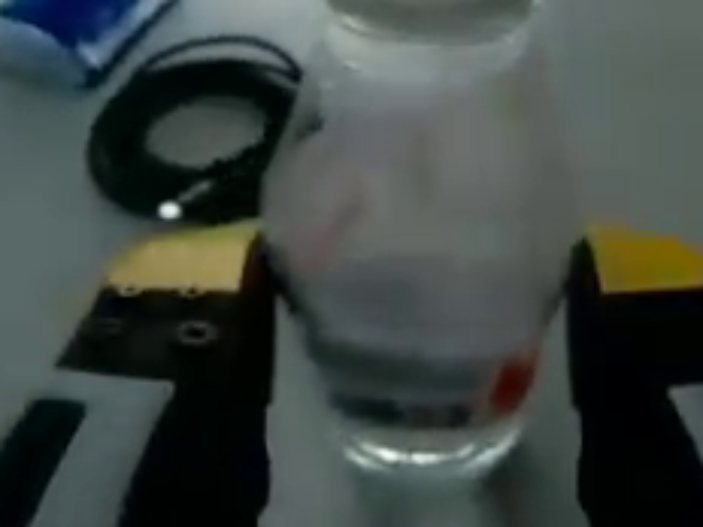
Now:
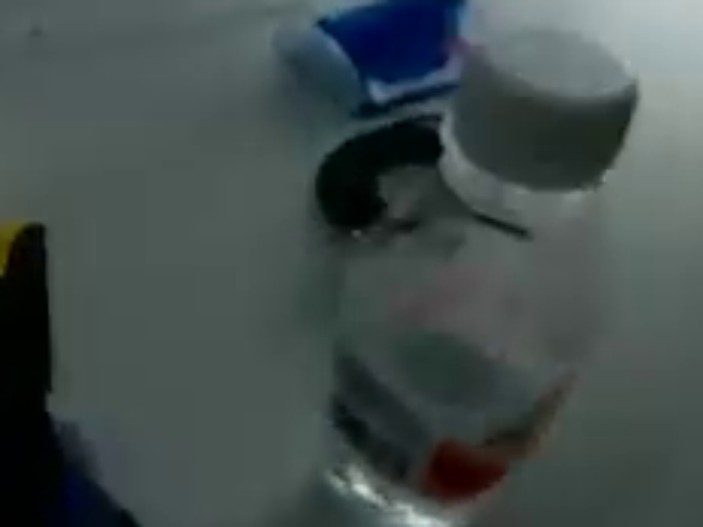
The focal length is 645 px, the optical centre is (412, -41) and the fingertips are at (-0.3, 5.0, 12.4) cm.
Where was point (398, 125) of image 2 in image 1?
[134, 78]
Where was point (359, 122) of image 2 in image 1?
[93, 94]
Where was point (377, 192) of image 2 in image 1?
[155, 157]
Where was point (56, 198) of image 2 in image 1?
out of view
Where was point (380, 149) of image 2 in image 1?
[131, 112]
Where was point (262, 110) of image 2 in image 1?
out of view
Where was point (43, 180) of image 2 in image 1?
out of view
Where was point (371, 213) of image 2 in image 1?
[165, 181]
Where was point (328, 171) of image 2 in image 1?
[95, 161]
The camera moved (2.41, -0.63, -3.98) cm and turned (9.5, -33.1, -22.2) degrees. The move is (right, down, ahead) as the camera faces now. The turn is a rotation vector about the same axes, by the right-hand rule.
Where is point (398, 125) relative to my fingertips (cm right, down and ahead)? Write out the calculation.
Same point in image 1: (134, 78)
Lens distortion: too large to triangulate
Estimated depth ≈ 36.2 cm
Right of the camera ≈ -0.8 cm
Down from the camera ≈ 9.6 cm
From the fingertips = (right, down, depth) - fingertips = (-0.8, 9.6, 36.2) - (-0.3, 5.0, 12.4) = (-0.5, 4.6, 23.8) cm
Is that point where the fingertips would close? no
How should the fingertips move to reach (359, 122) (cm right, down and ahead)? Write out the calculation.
Same point in image 1: (93, 94)
Lens distortion: too large to triangulate
Estimated depth ≈ 37.9 cm
Right of the camera ≈ -3.2 cm
Down from the camera ≈ 9.8 cm
From the fingertips = (right, down, depth) - fingertips = (-3.2, 9.8, 37.9) - (-0.3, 5.0, 12.4) = (-2.9, 4.8, 25.5) cm
Is that point where the fingertips would close? no
